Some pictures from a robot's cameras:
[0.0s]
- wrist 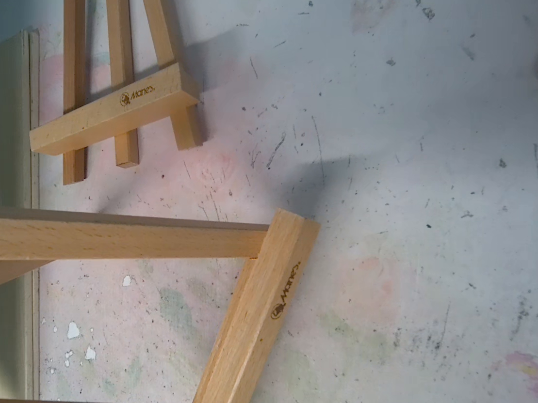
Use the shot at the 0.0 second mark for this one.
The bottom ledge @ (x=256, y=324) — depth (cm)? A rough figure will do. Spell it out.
twenty centimetres
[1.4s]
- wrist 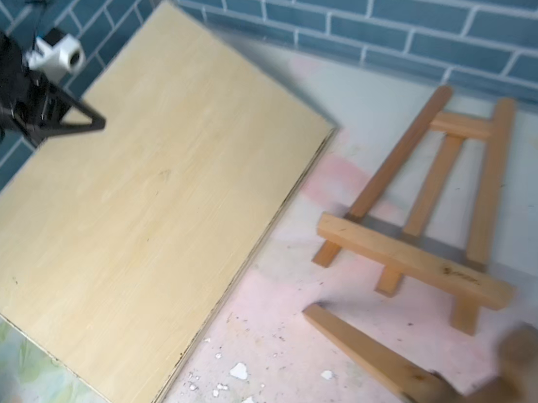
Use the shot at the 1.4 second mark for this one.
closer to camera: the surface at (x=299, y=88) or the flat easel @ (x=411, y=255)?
the flat easel @ (x=411, y=255)
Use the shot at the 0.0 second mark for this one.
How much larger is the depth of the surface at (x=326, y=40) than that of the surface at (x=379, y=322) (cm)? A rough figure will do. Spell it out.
four centimetres
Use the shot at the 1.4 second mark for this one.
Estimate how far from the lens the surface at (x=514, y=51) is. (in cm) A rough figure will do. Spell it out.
fifty-one centimetres
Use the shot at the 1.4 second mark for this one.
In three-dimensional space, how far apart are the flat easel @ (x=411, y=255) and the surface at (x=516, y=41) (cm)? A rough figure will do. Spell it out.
thirty-one centimetres
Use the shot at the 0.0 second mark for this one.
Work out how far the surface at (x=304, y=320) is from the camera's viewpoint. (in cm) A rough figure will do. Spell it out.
twenty-five centimetres
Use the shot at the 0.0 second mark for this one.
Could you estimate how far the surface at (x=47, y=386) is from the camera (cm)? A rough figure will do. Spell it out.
thirty-three centimetres
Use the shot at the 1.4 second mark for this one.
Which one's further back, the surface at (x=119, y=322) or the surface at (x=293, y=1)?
the surface at (x=293, y=1)
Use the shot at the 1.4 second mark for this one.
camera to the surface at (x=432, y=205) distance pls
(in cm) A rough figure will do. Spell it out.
forty-five centimetres
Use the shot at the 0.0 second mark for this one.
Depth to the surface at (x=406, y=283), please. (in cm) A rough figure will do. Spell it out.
twenty-three centimetres
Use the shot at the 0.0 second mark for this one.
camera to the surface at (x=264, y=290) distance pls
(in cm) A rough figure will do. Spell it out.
twenty-one centimetres
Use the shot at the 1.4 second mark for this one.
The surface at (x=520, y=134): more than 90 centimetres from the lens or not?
no
